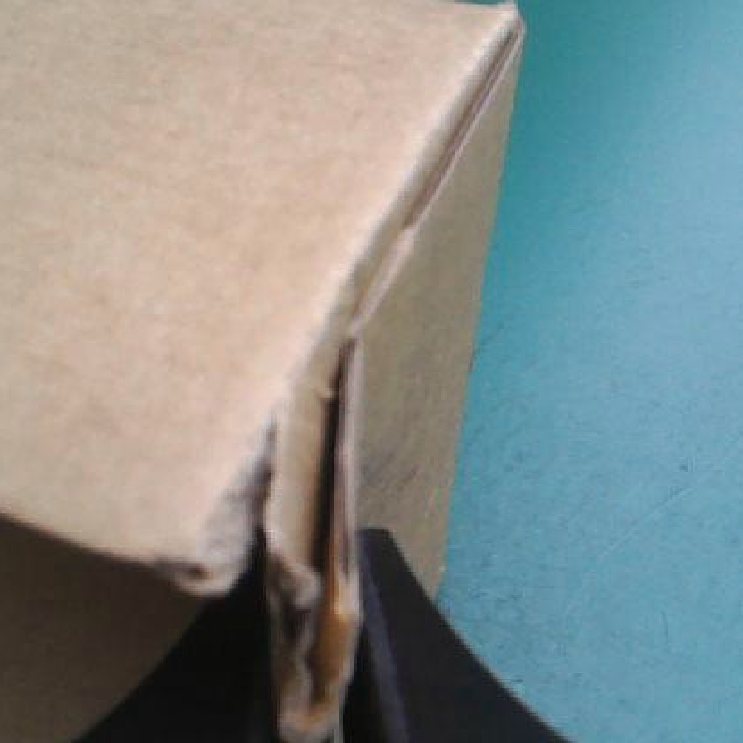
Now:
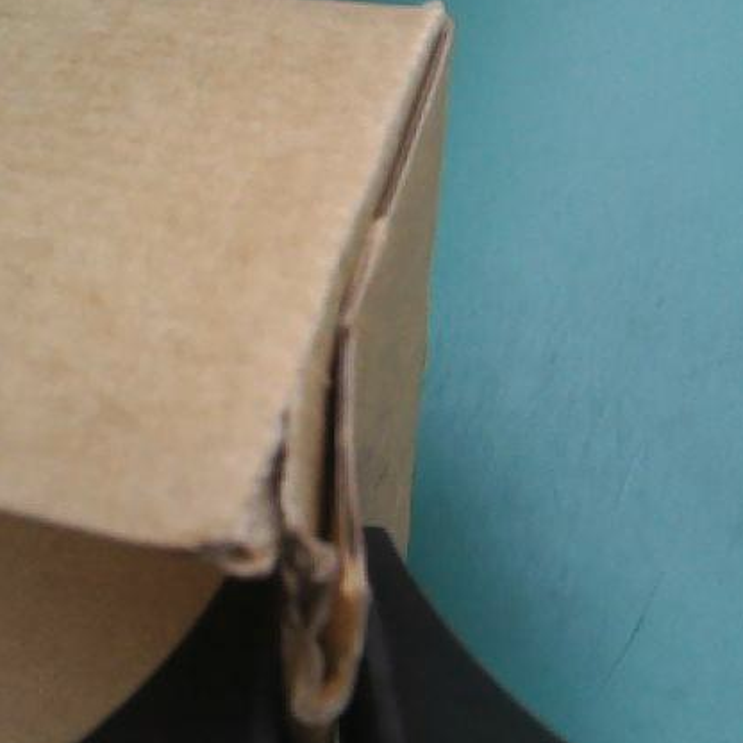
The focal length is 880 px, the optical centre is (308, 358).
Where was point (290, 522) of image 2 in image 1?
moved
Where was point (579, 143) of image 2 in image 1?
[735, 269]
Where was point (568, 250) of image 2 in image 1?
[714, 364]
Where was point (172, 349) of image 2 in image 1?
moved
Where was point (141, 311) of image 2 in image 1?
moved
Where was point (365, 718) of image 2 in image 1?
on the gripper
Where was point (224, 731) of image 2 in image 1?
on the gripper
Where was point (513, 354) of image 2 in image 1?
[636, 452]
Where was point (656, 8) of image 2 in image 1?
out of view
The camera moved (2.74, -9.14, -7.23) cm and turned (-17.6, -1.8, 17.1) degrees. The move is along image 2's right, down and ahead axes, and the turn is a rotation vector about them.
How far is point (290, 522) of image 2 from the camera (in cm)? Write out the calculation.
In image 1: it moved, so can't triangulate
Depth: about 8.5 cm
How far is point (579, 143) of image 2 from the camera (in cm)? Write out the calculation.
In image 1: (735, 269)
Lens distortion: small
With the camera's turn undone = (735, 269) rotated by (17.6, 1.8, -17.1) degrees = (724, -171)
Parallax in y = -171 - 143 = -314 px
Pixels from centre = -171 - 358 = -529 px
Depth = (focal length * move down - pixels from centre * move ahead) / parallax = (880 * (-9.14) - (-529) * (-7.23)) / (-314) = (-8043.2 - 3824.67) / (-314) = -11867.87 / (-314) = 37.8 cm
